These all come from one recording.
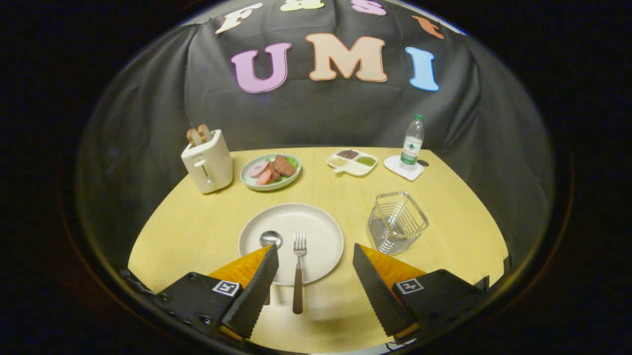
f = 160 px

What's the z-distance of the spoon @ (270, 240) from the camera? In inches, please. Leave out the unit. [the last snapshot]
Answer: 11.5
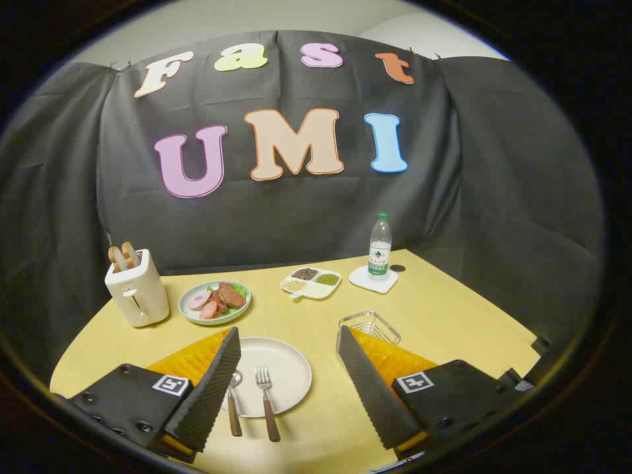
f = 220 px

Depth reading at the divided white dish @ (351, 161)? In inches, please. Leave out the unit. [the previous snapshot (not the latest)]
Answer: 22.7
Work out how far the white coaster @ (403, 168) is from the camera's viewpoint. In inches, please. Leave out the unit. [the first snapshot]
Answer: 20.8
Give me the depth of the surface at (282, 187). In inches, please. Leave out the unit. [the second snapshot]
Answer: 30.9
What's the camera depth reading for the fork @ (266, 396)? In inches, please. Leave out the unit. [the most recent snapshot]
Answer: 9.4
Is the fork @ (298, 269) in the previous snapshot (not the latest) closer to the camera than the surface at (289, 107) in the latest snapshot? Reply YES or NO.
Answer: YES
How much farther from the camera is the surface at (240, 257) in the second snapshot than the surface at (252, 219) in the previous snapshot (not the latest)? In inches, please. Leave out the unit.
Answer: 19.6
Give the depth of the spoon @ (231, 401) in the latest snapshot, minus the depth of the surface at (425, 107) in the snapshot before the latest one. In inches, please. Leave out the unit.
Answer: -15.2
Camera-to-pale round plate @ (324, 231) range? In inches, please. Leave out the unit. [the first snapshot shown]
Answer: 12.6
